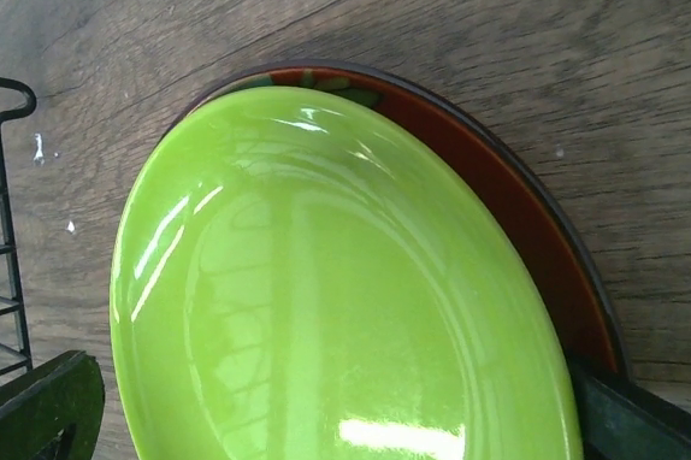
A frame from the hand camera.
Fingertips to the mint green plate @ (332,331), what's the distance? Tell me briefly.
Answer: About 3.8 cm.
